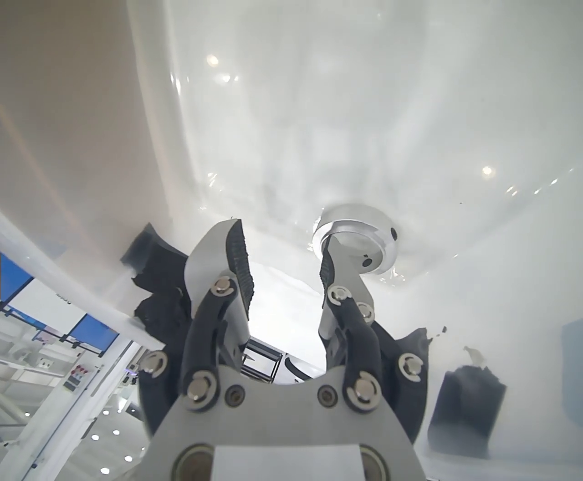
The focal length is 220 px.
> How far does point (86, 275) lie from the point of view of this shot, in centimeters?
Approximately 11.5 cm.
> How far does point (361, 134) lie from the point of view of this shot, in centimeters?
Approximately 9.5 cm.
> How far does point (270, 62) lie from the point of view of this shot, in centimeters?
Approximately 8.7 cm.
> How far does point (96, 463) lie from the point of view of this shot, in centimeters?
Approximately 371.6 cm.
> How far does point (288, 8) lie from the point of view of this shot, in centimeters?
Approximately 7.3 cm.
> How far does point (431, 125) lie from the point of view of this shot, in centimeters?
Approximately 8.3 cm.
